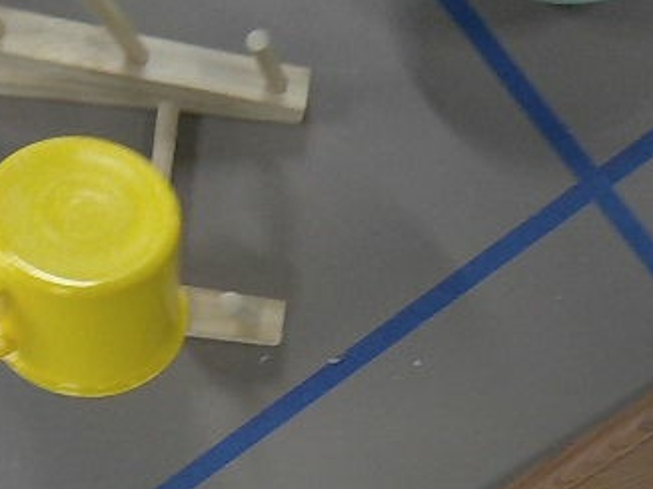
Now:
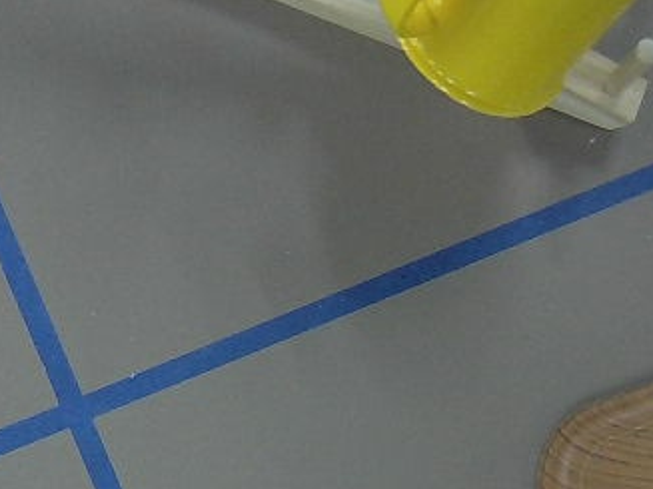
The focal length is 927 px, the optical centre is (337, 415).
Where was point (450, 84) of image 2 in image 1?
[57, 384]
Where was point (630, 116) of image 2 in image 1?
[275, 336]
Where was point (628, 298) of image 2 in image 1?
out of view
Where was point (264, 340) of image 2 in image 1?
out of view
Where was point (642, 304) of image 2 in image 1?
out of view
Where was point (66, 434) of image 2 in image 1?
out of view
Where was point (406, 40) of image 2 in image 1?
[8, 359]
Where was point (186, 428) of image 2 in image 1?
out of view
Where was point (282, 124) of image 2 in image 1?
out of view
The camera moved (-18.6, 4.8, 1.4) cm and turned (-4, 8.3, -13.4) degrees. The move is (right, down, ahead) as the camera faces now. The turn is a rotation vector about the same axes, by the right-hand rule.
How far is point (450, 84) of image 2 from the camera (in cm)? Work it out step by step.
Same point in image 1: (57, 384)
Lens distortion: small
Corrected for the turn = (57, 384) rotated by (4, -8.3, 13.4) degrees = (-75, 231)
Shift in x = -75 - 450 = -525 px
Pixels from centre = -75 - 337 = -412 px
Depth = (focal length · move right - pixels from centre · move ahead) / shift = (927 · (-18.6) - (-412) · 1.4) / (-525) = (-17242.2 - (-576.8)) / (-525) = -16665.4 / (-525) = 31.7 cm
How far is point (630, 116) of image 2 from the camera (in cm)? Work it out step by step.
Same point in image 1: (275, 336)
Lens distortion: small
Corrected for the turn = (275, 336) rotated by (4, -8.3, 13.4) degrees = (166, 240)
Shift in x = 166 - 630 = -464 px
Pixels from centre = 166 - 337 = -171 px
Depth = (focal length · move right - pixels from centre · move ahead) / shift = (927 · (-18.6) - (-171) · 1.4) / (-464) = (-17242.2 - (-239.4)) / (-464) = -17002.8 / (-464) = 36.6 cm
